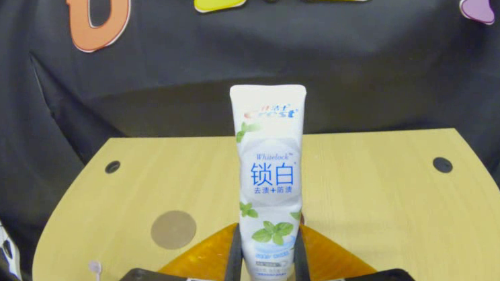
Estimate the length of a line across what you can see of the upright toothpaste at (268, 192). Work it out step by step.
Actual size ≈ 3.4 cm
Opposite edges: (239, 192), (301, 192)
Apparent size = 301 - 239 = 62 px
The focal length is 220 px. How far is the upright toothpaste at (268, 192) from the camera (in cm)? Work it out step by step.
Distance = focal length * actual size / apparent size = 220 * 3.4 / 62 = 12.1 cm
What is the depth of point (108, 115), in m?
0.56
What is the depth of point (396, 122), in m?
0.49
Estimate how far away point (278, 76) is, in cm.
45.3
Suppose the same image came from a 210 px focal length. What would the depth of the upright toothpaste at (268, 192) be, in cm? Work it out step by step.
Distance = focal length * actual size / apparent size = 210 * 3.4 / 62 = 11.5 cm
